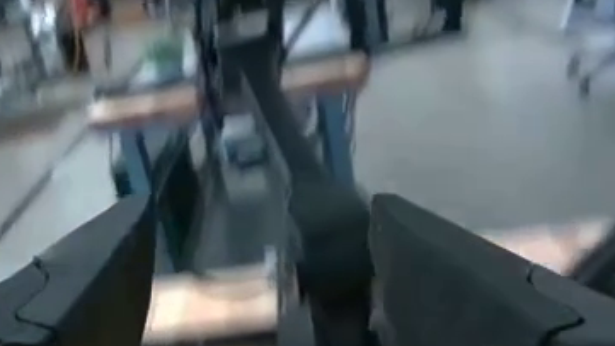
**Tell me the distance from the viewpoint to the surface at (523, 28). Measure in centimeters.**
Looks like 434.9 centimeters.

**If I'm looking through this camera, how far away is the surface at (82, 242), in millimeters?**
Estimated at 77 millimeters.

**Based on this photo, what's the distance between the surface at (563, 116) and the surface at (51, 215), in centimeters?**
About 256.4 centimeters apart.

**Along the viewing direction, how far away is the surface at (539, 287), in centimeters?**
7.5 centimeters from the camera.

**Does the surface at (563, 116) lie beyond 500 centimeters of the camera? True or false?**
False

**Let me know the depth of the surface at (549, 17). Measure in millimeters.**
Approximately 4470 millimeters.

